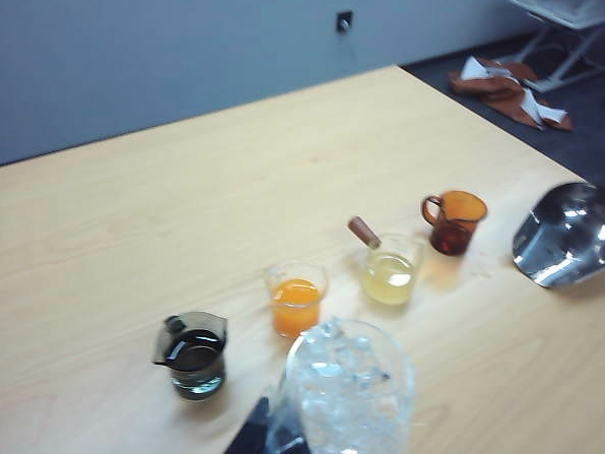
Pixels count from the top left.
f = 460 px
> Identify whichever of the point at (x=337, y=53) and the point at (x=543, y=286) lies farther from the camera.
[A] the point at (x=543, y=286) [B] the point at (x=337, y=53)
B
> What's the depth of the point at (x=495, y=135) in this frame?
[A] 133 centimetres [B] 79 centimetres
B
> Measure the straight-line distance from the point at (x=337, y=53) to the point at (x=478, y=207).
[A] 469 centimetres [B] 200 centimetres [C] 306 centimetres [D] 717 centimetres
B
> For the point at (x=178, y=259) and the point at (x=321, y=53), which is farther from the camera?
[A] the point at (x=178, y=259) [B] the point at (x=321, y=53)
B
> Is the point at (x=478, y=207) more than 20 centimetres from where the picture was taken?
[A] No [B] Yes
B
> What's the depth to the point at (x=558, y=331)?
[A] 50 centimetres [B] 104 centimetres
A
